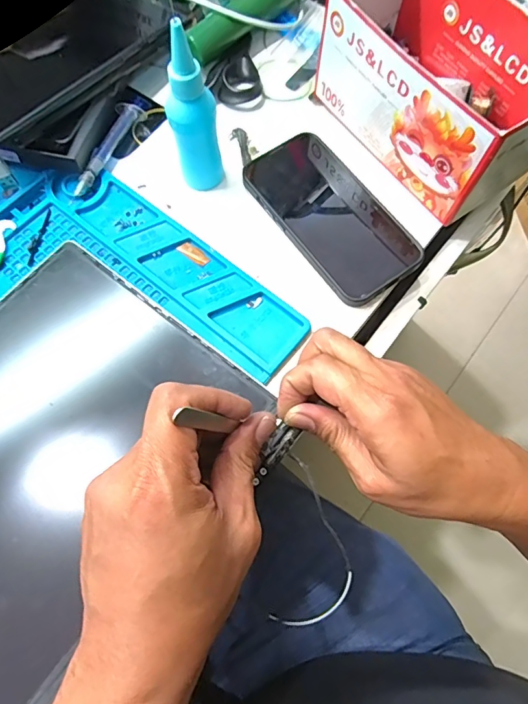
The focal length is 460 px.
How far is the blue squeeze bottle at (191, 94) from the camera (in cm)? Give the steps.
Opposite edges: (178, 17), (200, 191)
True size ≈ 12.4 cm
Apparent size = √((200 - 178)² + (191 - 17)²) = 175 px
Depth = focal length × true size / apparent size = 460 × 12.4 / 175 = 32.6 cm
